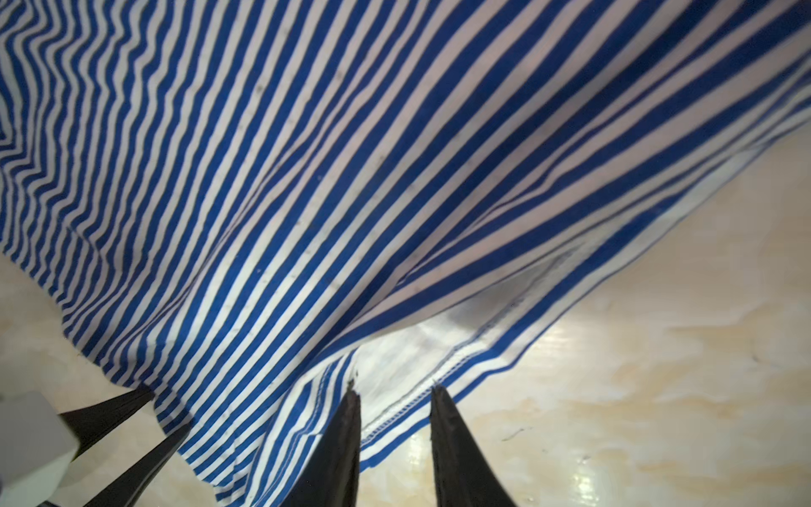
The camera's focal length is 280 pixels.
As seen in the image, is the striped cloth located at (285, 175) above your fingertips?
Yes.
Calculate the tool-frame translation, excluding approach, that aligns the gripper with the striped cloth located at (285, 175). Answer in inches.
Left 2.0 in, up 2.2 in.
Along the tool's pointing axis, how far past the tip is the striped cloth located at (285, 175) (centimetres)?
About 6.5 cm.
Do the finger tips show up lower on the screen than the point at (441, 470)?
No.
